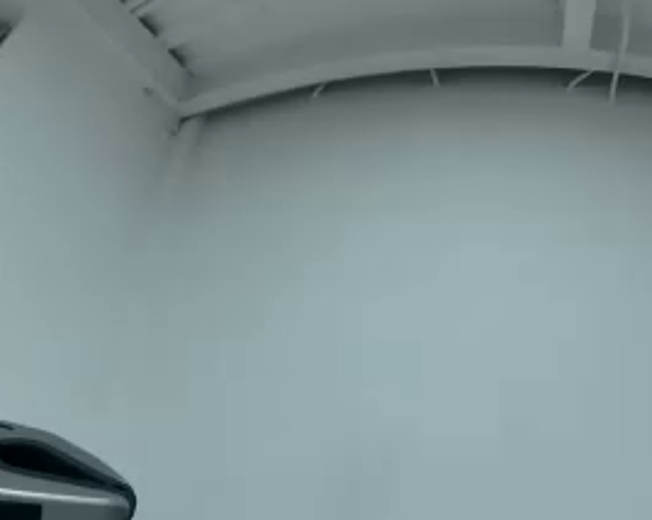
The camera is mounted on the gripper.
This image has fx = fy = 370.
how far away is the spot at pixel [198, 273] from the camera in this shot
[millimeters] around 1914 mm
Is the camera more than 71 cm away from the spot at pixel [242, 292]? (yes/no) yes
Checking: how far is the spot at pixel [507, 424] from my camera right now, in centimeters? around 105.4 cm
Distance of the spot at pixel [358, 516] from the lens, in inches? around 42.7 in
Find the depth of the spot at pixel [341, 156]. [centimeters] around 186.2 cm
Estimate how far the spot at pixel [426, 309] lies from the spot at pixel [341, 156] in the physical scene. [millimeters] around 906 mm
